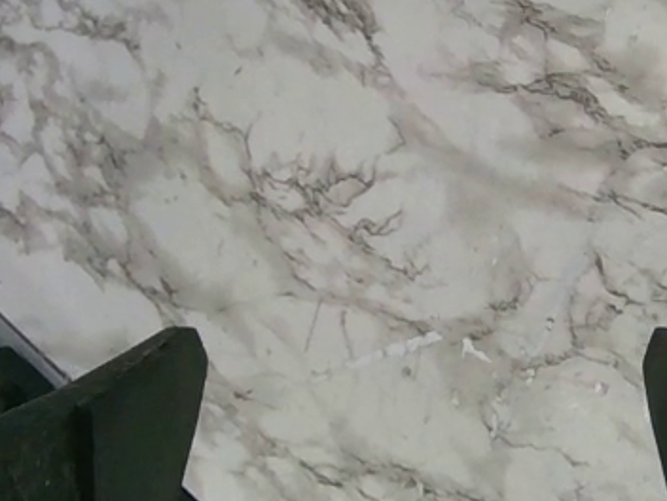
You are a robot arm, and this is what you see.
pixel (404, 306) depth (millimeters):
418
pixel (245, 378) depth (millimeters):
488
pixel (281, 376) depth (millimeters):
471
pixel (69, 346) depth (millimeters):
592
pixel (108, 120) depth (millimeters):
568
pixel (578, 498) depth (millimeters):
358
